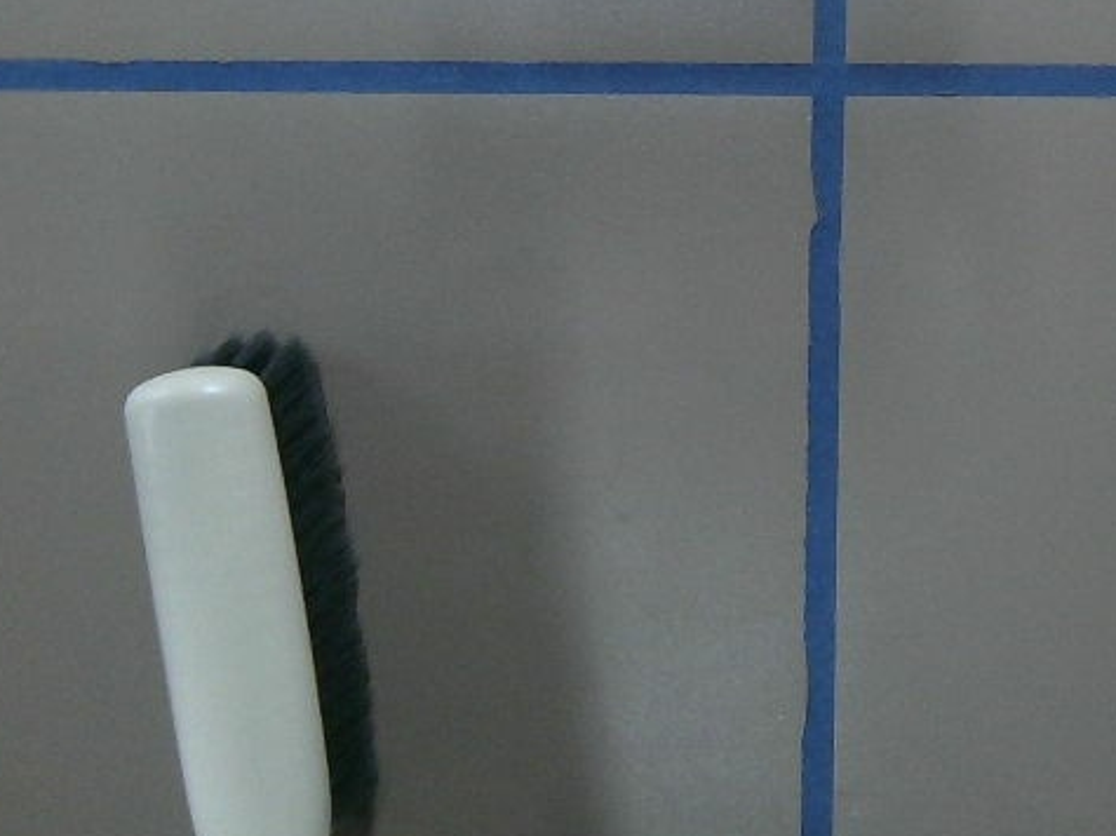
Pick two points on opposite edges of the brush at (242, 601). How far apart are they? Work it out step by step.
Real span ≈ 6.1 cm
Opposite edges: (158, 615), (355, 583)
Span in the image = sqrt((355 - 158)^2 + (615 - 583)^2) = 200 px
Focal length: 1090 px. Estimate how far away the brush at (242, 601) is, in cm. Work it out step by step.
Distance from the camera = focal length * real span / span in the image = 1090 * 6.1 / 200 = 33.2 cm
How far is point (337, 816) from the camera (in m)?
0.349
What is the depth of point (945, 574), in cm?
34.1
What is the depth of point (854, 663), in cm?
34.3
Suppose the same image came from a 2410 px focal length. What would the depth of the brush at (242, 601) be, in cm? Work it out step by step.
Distance from the camera = focal length * real span / span in the image = 2410 * 6.1 / 200 = 73.5 cm
